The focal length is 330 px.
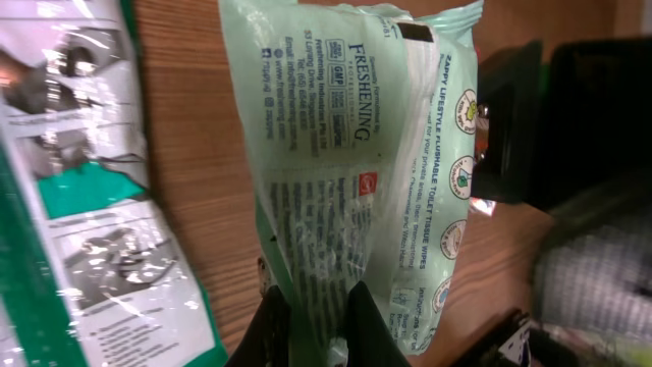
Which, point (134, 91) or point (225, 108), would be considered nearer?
point (134, 91)

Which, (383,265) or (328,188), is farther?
(383,265)

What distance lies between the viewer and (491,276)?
45.7 cm

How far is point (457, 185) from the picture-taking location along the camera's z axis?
11.5cm

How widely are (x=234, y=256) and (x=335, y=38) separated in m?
0.176

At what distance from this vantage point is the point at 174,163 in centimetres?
19.0

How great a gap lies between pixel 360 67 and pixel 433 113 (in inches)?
1.53

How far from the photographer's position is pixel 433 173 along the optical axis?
4.37 inches

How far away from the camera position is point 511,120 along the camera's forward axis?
5.21 inches

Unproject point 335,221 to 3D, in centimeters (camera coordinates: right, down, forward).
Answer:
(0.2, 0.9, 8.1)

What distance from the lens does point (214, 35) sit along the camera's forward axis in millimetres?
195

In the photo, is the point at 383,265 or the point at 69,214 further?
the point at 69,214

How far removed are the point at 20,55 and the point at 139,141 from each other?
5.4 centimetres

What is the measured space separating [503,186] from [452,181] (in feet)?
0.142

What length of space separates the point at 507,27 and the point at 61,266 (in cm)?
48.8

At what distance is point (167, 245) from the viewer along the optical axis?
173 millimetres

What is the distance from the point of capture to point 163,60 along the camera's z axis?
180 mm

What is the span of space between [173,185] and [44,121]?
2.57 inches

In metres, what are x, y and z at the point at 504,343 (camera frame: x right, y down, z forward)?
(0.246, 0.219, 0.453)

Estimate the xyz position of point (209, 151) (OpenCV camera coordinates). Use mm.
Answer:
(-72, -20, 202)

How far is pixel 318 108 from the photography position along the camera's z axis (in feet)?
0.249

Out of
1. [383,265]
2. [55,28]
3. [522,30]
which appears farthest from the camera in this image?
[522,30]

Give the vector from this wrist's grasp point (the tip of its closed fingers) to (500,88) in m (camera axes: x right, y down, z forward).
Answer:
(0.069, -0.071, 0.034)

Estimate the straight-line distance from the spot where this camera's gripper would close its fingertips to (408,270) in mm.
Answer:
31

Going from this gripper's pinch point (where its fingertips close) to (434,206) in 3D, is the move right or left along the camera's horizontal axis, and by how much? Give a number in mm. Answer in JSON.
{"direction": "right", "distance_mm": 37}

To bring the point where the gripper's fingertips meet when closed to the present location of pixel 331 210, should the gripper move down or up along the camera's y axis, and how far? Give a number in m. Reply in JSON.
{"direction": "up", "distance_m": 0.027}

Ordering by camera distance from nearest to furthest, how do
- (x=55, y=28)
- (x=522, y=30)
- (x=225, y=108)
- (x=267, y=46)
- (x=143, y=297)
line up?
(x=267, y=46) < (x=55, y=28) < (x=143, y=297) < (x=225, y=108) < (x=522, y=30)
